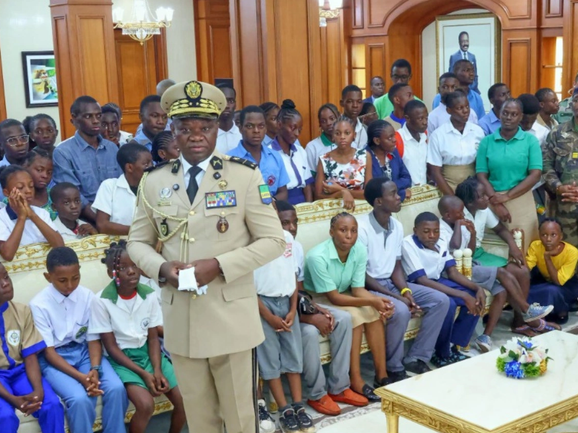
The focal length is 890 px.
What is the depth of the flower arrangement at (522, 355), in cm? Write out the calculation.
Opposite edges: (496, 359), (549, 359)
Actual span ≈ 24.0 cm
Span in the image = 549 - 496 = 53 px
Distance from the camera = focal length × actual span / span in the image = 890 × 24.0 / 53 = 403.0 cm
